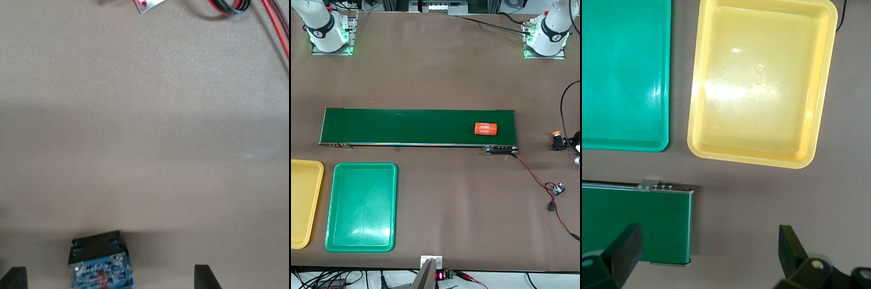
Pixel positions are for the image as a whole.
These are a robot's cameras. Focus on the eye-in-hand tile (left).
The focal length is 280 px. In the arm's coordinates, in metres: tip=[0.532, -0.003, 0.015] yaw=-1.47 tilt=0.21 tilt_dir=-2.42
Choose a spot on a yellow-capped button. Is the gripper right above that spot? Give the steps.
Yellow-capped button: pixel (102, 285)
Going straight down, the gripper lands at: (112, 271)
Gap right in the image: about -0.006 m
Gap up in the image: about -0.007 m
Image right, in the arm's axes = (cos(yaw), sin(yaw)) = (cos(-1.47), sin(-1.47)) = (0.101, -0.995)
Image up, in the arm's axes = (-sin(yaw), cos(yaw)) = (0.995, 0.101)
Move = gap right * image right + gap up * image up = -0.006 * (0.101, -0.995) + (-0.007) * (0.995, 0.101) = (-0.008, 0.005) m
New position = tip + move = (0.532, -0.003) + (-0.008, 0.005) = (0.524, 0.002) m
Length of the move = sqrt((-0.008)^2 + 0.005^2) = 0.009 m
Lined up (within 0.02 m)? 0.009 < 0.02, so yes
